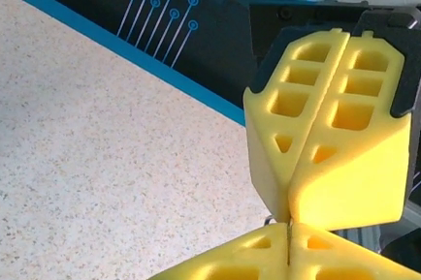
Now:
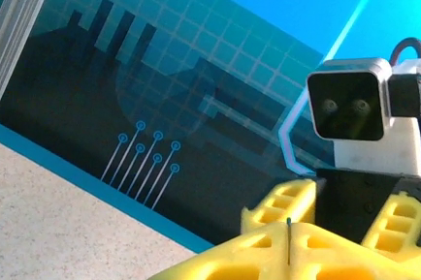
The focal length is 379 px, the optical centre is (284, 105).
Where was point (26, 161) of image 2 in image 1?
[37, 11]
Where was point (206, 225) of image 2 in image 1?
[226, 85]
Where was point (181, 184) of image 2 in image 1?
[200, 42]
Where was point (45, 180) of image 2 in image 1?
[59, 32]
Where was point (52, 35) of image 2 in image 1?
out of view
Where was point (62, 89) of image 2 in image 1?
out of view
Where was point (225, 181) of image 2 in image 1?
[246, 41]
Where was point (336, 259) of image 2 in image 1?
on the gripper
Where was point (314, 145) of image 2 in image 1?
hidden
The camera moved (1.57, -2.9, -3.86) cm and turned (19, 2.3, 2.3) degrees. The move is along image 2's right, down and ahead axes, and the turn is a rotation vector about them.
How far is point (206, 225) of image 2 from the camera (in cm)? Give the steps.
Same point in image 1: (226, 85)
Lens distortion: small
Without the rotation = (226, 85) rotated by (-19, -2.3, -2.3) degrees = (209, 217)
Shift in y = 217 - 225 = -8 px, too small to triangulate
Estimated depth ≈ 71.6 cm
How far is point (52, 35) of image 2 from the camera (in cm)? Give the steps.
Same point in image 1: out of view, so can't triangulate
Estimated depth ≈ 66.9 cm
